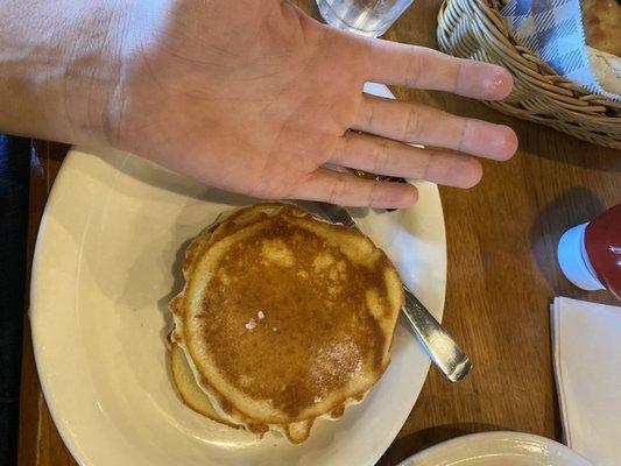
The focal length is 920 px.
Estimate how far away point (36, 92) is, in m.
0.501
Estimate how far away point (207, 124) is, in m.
0.504
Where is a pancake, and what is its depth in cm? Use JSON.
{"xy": [282, 319], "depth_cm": 52.5}
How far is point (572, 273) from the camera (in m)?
0.603
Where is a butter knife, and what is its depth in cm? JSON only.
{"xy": [417, 317], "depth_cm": 55.3}
